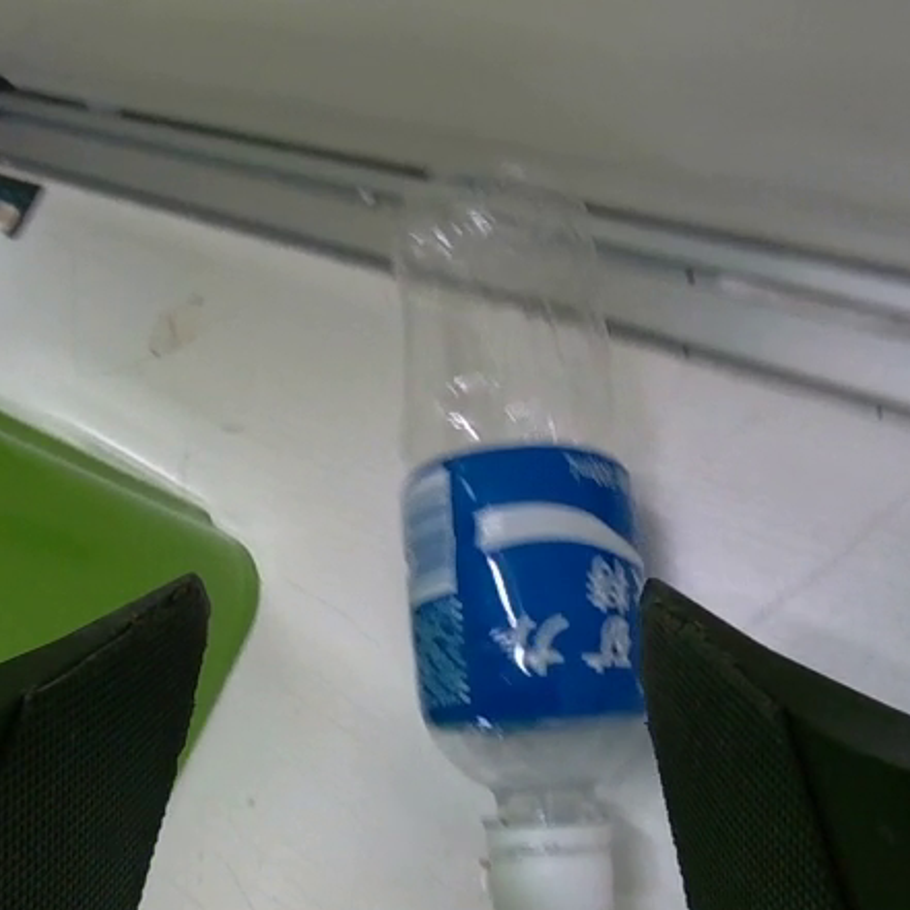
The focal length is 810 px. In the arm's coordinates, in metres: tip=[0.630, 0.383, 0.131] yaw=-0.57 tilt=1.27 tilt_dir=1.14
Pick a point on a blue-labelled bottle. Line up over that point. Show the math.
Blue-labelled bottle: pixel (525, 566)
Where the gripper would land: (516, 643)
Gap right in the image ≈ 0.003 m
Gap up in the image ≈ 0.019 m
Image right, in the arm's axes = (cos(yaw), sin(yaw)) = (cos(-0.57), sin(-0.57)) = (0.842, -0.540)
Image up, in the arm's axes = (-sin(yaw), cos(yaw)) = (0.540, 0.842)
Move = gap right × image right + gap up × image up = 0.003 × (0.842, -0.540) + 0.019 × (0.540, 0.842) = (0.013, 0.014) m
New position = tip + move = (0.630, 0.383) + (0.013, 0.014) = (0.643, 0.397) m
Length of the move = √(0.013² + 0.014²) = 0.019 m
Already lined up (within 0.02 m)? 0.019 < 0.02, so yes
